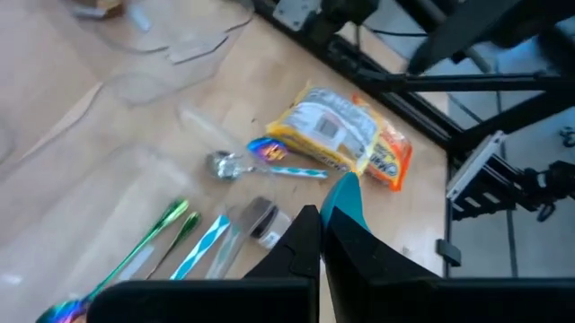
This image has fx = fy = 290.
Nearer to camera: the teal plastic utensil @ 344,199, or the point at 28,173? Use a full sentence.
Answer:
Of the teal plastic utensil @ 344,199 and the point at 28,173, nearest the camera position is the teal plastic utensil @ 344,199.
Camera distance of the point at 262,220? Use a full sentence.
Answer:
As far as I can tell, the point at 262,220 is 31.6 cm from the camera.
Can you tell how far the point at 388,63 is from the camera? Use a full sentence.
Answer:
The distance between the lens and the point at 388,63 is 60.7 cm.
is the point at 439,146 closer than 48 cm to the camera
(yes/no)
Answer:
no
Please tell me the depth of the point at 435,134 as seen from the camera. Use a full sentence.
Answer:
The z-distance from the camera to the point at 435,134 is 58.3 cm.
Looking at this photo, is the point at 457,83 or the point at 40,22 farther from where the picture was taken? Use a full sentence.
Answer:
Depth comparison of the point at 457,83 and the point at 40,22: the farther is the point at 457,83.
